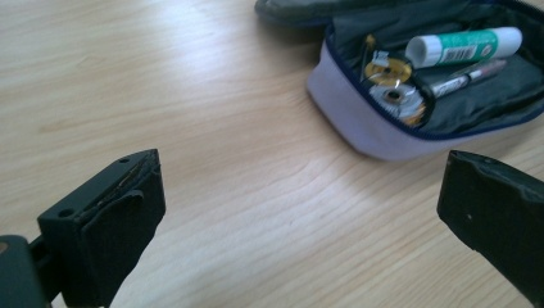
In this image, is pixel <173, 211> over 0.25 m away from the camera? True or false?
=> False.
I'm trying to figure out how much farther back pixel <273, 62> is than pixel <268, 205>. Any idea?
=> 0.07 m.
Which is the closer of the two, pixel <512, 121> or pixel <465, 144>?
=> Pixel <512, 121>.
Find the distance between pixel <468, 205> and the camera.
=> 0.08 m.
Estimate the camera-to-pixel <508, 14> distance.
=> 0.26 m.
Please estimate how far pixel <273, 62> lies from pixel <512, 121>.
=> 0.17 m.
